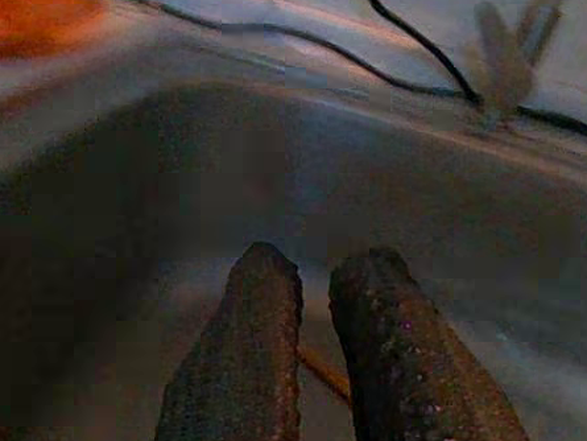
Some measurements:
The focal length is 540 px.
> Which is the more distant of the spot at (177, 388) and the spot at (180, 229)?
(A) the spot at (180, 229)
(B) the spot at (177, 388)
A
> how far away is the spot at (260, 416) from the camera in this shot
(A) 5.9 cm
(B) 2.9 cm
A
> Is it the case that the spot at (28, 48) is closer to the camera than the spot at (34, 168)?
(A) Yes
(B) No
B
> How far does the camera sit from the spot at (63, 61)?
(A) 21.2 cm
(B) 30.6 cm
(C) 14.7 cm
B
